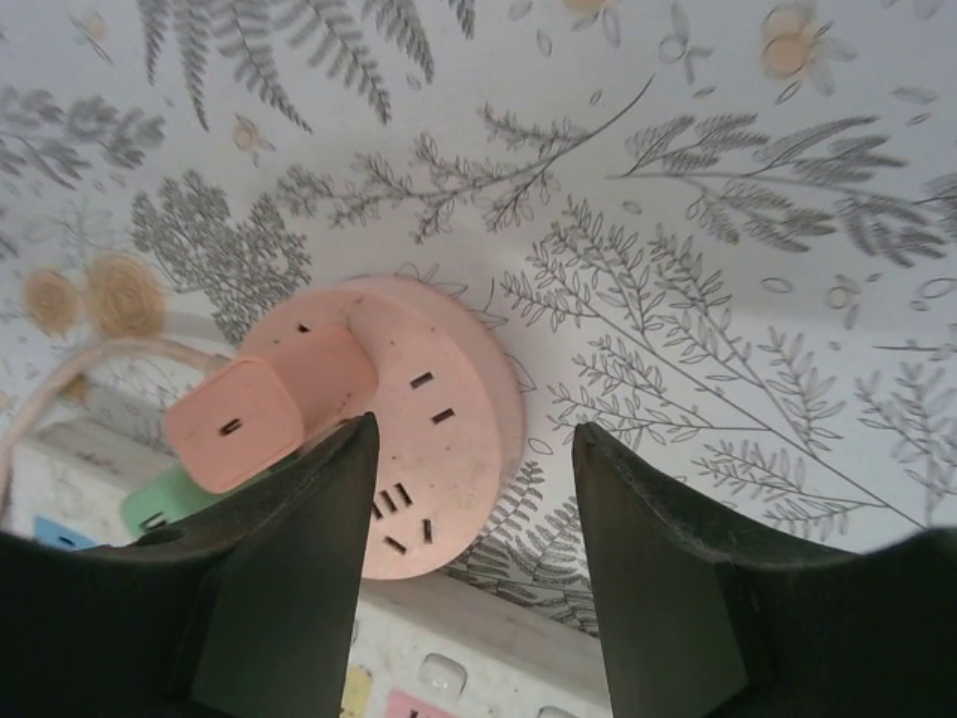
(1) Test item: indicate whether the pink plug at (x=280, y=395) is located left or right of the gripper.
Solution: left
(2) What distance along the pointing axis separates the jaws from the round pink socket at (x=446, y=403), in cm? Roughly is fine. Spell it out.
Solution: two centimetres
(3) gripper has to go left to reach the white power strip at (x=443, y=649)?
Solution: yes
(4) How far left or right of the fingertips is the round pink socket at (x=446, y=403), in cm? Roughly is fine. Spell it out.
Solution: one centimetre to the left
